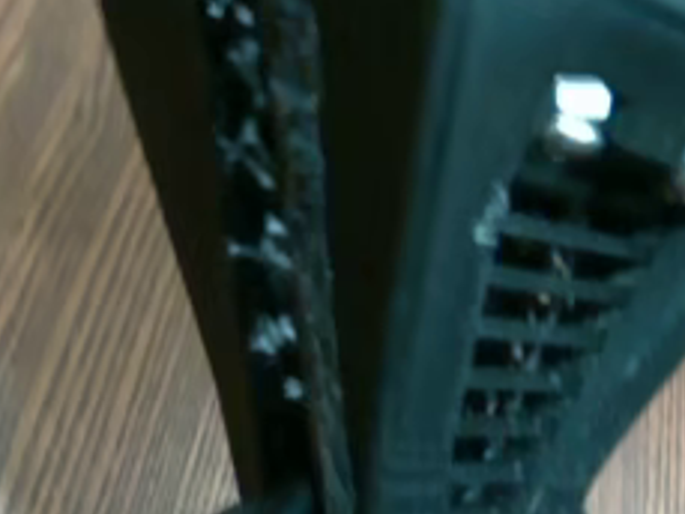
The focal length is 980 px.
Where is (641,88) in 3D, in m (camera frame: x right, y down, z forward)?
(0.024, -0.013, 0.084)

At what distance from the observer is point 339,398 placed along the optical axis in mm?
87

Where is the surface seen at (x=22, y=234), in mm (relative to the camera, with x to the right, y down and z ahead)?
(-86, -6, 255)

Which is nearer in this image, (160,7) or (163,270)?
(160,7)

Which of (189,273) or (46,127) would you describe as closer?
(189,273)

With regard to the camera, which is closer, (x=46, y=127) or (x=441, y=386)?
(x=441, y=386)

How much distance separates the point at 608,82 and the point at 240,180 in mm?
33

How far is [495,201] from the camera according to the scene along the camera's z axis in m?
0.08

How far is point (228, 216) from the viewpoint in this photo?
0.09 m

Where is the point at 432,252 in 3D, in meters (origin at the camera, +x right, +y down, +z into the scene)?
(0.007, 0.000, 0.079)

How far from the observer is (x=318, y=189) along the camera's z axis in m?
0.08

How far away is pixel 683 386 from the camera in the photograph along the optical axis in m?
0.34

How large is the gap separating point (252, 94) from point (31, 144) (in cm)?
19.3

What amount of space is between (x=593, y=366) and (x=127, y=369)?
174 millimetres

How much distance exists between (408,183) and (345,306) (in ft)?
0.04

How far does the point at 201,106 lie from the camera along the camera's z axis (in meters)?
0.09

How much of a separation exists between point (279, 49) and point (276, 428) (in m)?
0.04

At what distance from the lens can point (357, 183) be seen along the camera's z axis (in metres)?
0.08

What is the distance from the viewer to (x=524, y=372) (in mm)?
96

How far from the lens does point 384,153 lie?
76 mm
